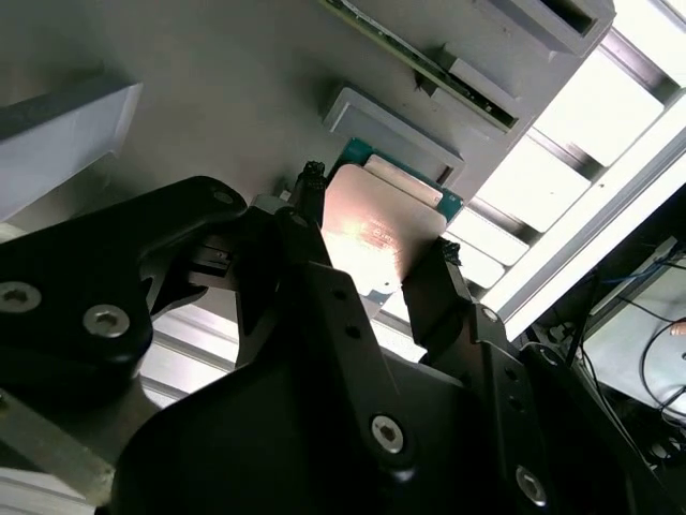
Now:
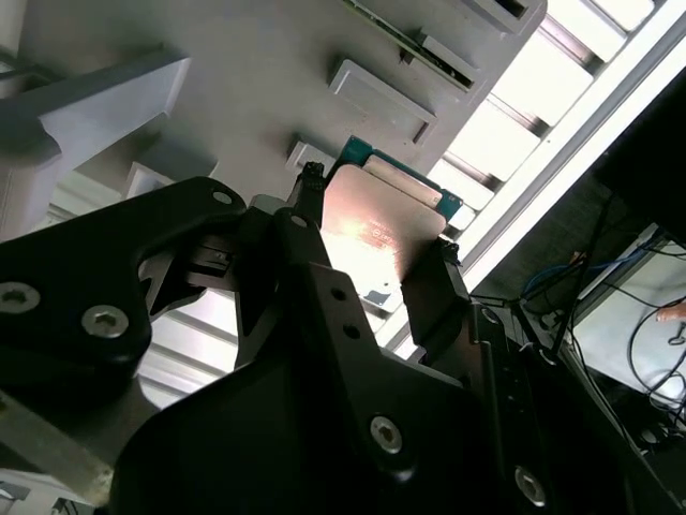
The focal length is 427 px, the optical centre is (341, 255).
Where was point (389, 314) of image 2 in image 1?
hidden
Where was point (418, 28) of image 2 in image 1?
[441, 45]
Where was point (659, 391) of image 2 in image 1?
[672, 406]
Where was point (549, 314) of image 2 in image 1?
[557, 327]
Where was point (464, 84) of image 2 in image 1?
[504, 122]
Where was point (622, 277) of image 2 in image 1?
[635, 290]
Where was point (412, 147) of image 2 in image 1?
hidden
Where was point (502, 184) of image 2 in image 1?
[539, 235]
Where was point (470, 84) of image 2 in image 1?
[511, 122]
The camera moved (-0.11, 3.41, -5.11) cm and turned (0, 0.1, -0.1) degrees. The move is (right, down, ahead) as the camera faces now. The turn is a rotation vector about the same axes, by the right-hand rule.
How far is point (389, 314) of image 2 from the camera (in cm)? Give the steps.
In image 1: hidden, so can't triangulate
Depth by eye ≈ 31.5 cm
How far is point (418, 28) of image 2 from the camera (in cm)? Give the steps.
In image 1: (441, 45)
Lens distortion: small
Without the rotation = (441, 45) rotated by (0, -0.1, 0.1) degrees = (441, 45)
Shift in x = 441 − 418 = 23 px
Pixels from centre = 441 − 341 = 100 px
Depth = (focal length × move right − pixels from centre × move ahead) / shift = (427 × (-0.11) − 100 × (-5.11)) / 23 = (-46.97 − (-511)) / 23 = 464.03 / 23 = 20.2 cm
